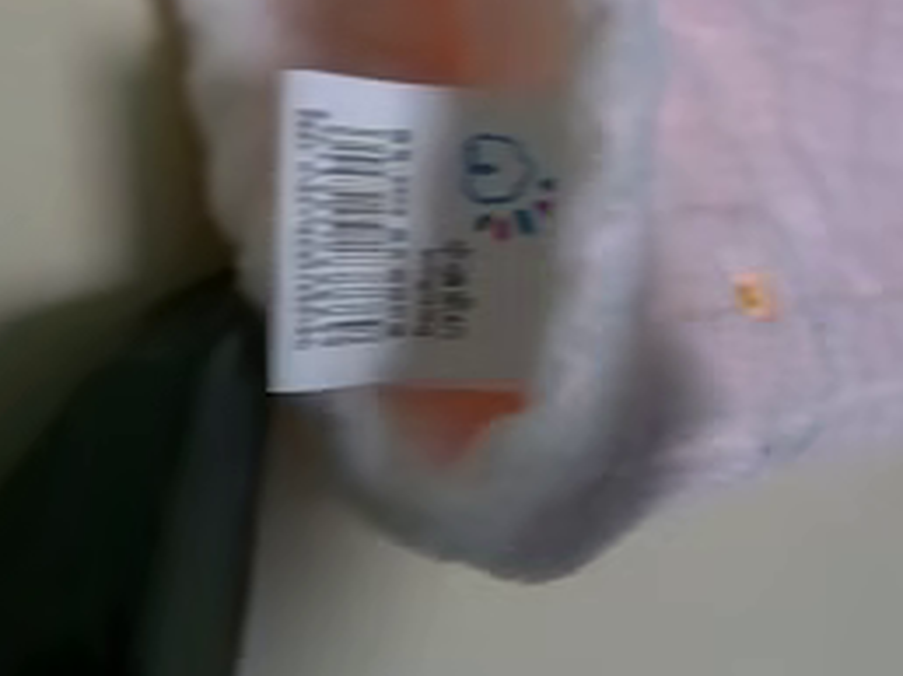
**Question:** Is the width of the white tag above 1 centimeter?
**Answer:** Yes

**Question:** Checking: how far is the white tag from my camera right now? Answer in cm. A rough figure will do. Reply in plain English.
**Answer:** Its depth is about 12 centimeters.

